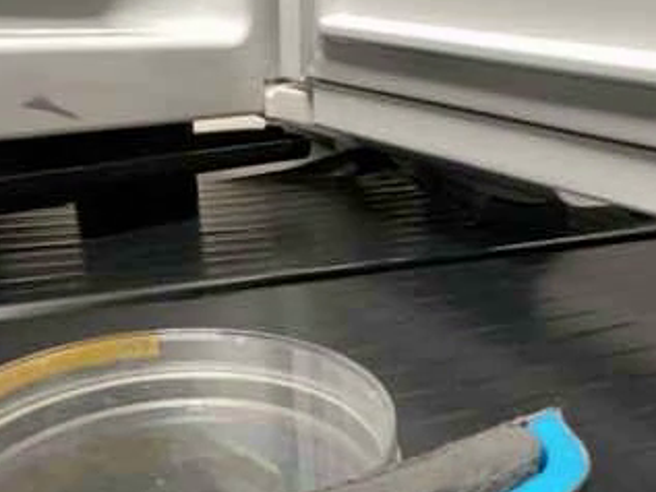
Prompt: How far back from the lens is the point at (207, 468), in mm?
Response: 208

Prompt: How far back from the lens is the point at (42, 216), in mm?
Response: 420

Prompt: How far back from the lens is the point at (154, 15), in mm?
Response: 485

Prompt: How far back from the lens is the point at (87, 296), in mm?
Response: 325

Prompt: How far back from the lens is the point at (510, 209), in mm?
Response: 431

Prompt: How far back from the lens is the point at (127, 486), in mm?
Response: 201

